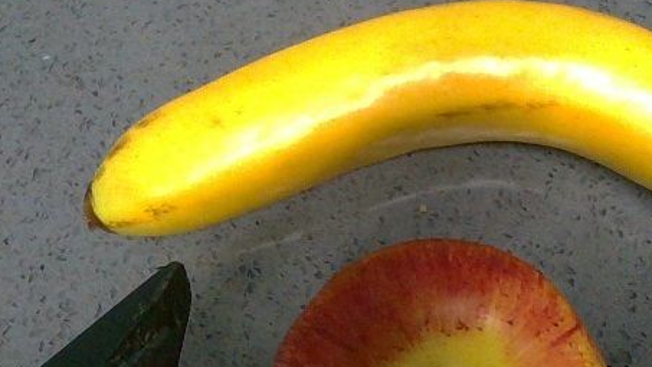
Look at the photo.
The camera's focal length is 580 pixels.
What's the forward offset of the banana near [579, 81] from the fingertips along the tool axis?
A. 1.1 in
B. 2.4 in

B

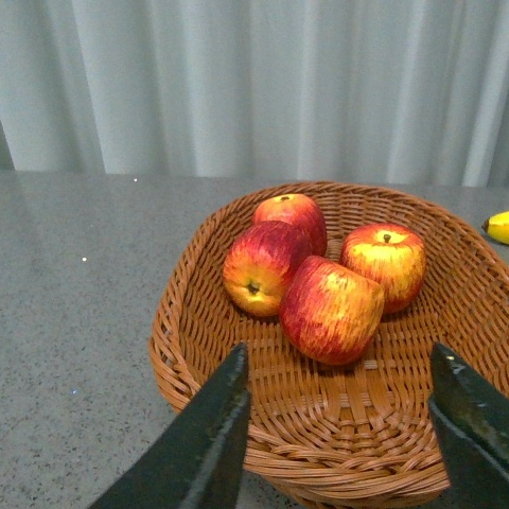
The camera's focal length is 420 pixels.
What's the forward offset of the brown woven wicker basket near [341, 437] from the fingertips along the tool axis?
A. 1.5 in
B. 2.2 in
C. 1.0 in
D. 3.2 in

D

